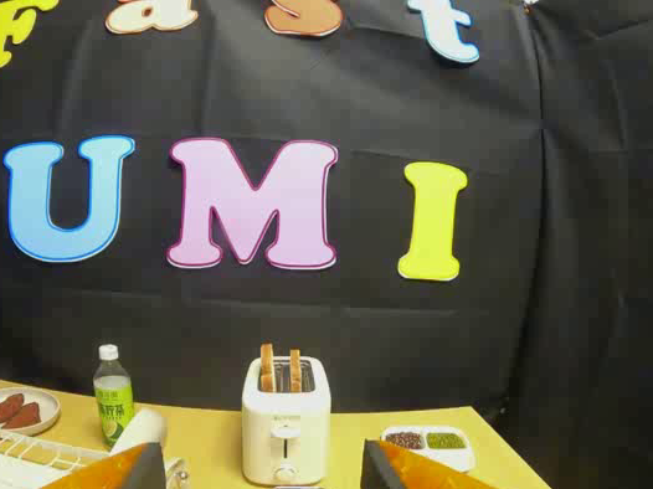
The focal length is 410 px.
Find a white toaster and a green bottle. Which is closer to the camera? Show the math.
White toaster: at (286, 415), depth ~ 49.1 cm
Green bottle: at (114, 390), depth ~ 56.1 cm
Compare the depths: 49.1 < 56.1
Closer to the camera: white toaster
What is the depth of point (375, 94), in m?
0.824
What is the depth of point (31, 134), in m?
0.759
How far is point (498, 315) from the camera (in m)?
0.902
